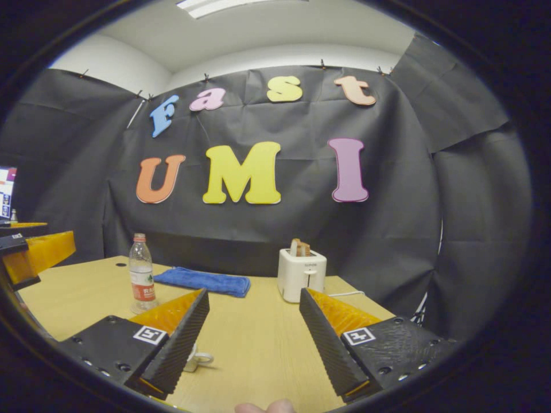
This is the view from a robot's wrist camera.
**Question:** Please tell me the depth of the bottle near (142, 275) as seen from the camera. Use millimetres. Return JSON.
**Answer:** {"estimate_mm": 295}

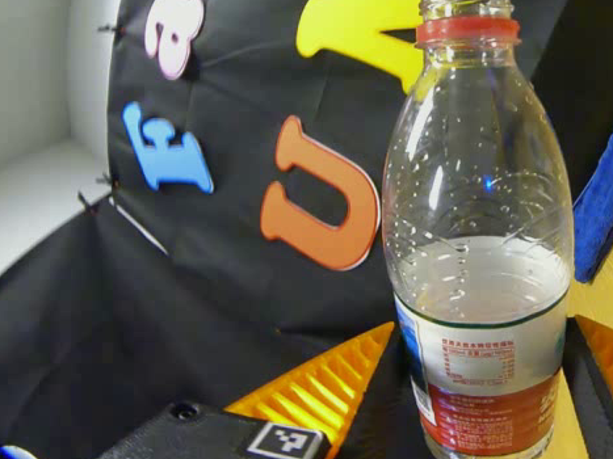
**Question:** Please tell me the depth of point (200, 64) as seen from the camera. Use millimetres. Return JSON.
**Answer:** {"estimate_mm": 894}

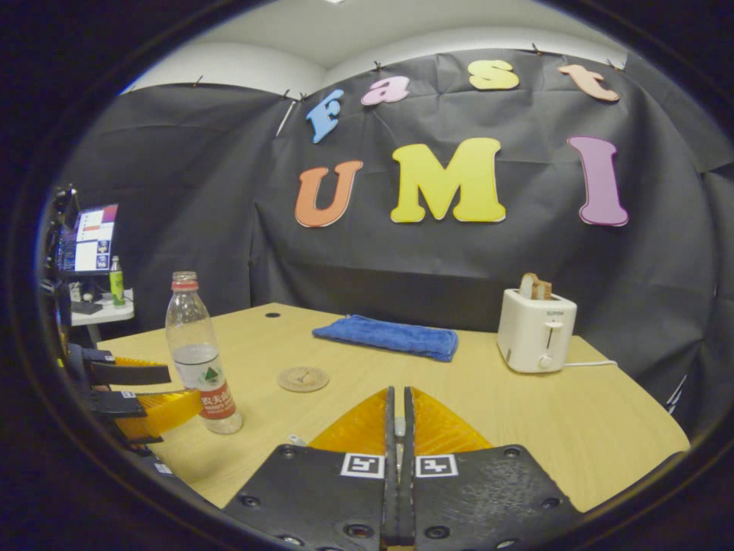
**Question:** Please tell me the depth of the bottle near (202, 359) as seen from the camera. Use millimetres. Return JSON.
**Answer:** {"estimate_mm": 202}

